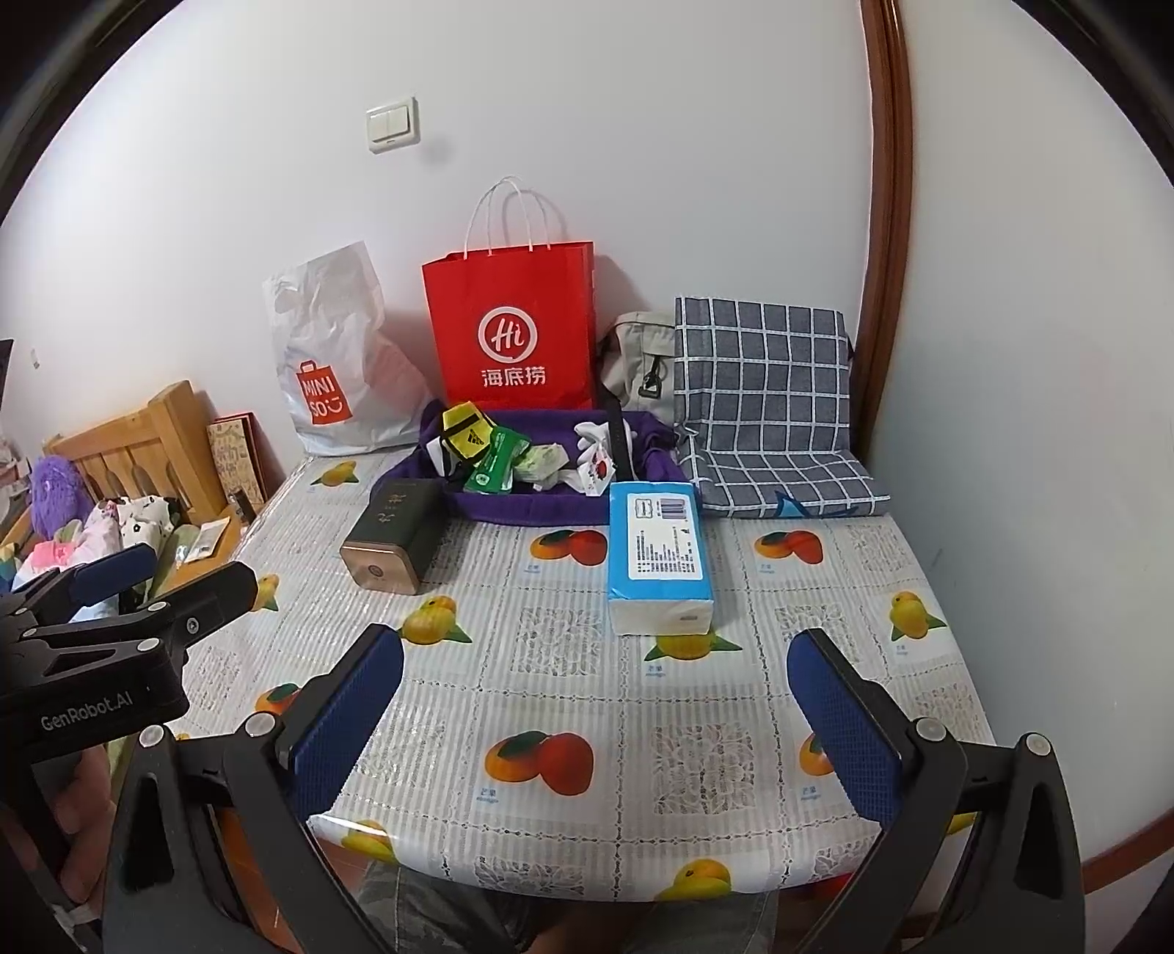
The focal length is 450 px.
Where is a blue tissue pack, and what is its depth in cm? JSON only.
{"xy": [658, 574], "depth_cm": 37.9}
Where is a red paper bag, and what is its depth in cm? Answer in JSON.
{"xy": [511, 312], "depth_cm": 57.9}
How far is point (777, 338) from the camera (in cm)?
56.1
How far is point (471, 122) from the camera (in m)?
0.494
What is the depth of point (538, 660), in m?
0.376
